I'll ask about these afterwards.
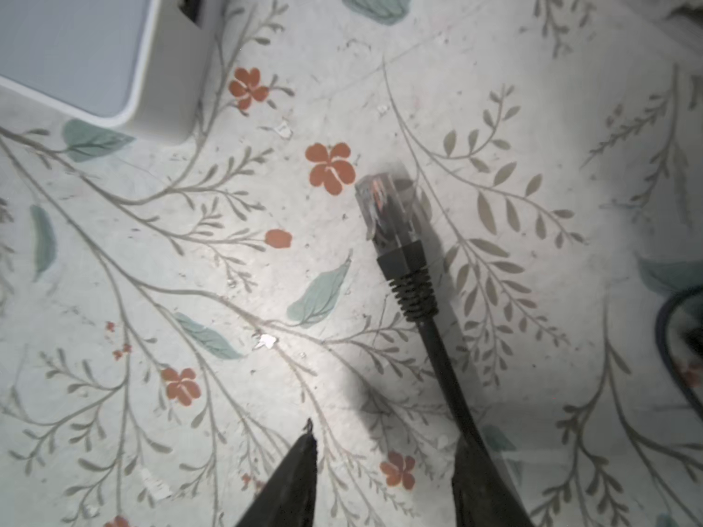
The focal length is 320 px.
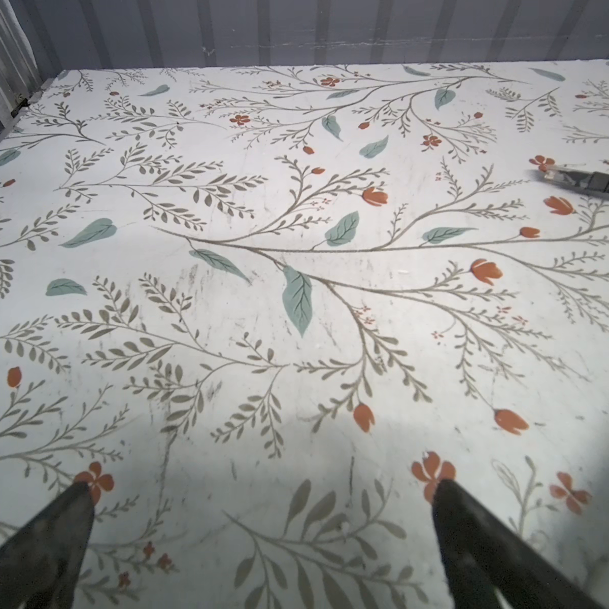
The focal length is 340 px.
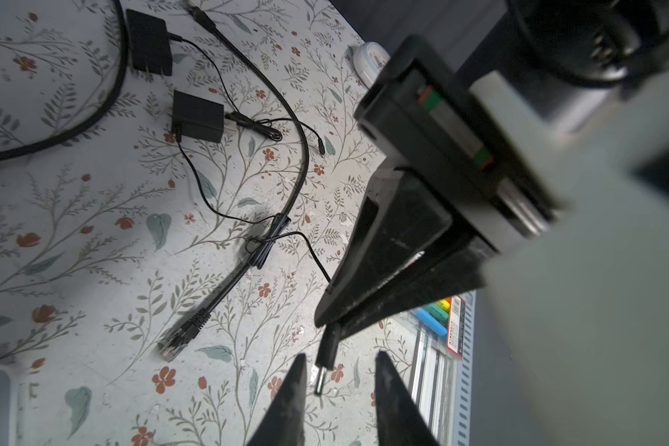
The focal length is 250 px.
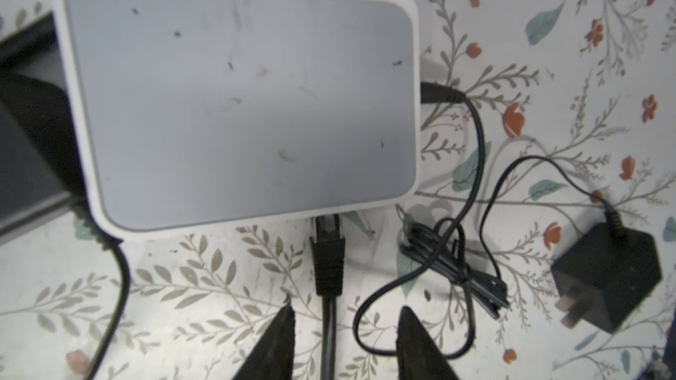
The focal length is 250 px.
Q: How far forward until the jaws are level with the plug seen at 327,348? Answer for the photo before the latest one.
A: 1.1 cm.
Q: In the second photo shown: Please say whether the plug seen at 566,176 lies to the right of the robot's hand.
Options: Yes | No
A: Yes
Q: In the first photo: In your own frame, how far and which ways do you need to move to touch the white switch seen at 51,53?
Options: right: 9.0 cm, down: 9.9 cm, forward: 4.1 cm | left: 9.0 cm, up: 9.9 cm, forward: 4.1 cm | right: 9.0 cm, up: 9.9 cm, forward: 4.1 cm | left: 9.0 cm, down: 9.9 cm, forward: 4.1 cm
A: left: 9.0 cm, up: 9.9 cm, forward: 4.1 cm
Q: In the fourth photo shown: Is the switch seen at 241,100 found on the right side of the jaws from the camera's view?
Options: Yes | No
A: No
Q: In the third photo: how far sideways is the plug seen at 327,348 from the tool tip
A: Left: 0.5 cm.
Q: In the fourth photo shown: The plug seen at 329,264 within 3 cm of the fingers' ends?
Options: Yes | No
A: Yes
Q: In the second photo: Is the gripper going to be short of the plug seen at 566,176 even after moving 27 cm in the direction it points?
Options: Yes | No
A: No
